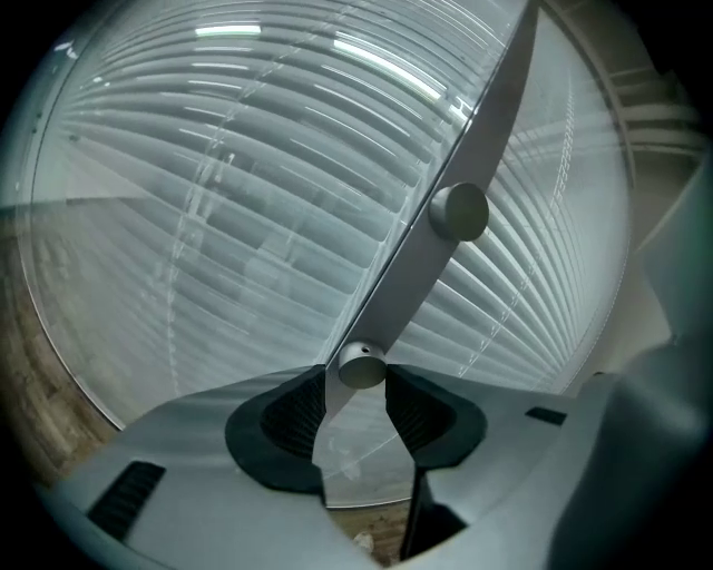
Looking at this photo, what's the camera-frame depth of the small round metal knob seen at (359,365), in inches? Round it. 4 inches
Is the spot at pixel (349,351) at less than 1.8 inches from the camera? no
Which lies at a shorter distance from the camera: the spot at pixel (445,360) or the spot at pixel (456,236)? the spot at pixel (456,236)
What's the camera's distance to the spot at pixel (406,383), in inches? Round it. 3 inches
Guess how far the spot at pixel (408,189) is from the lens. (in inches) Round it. 4 inches
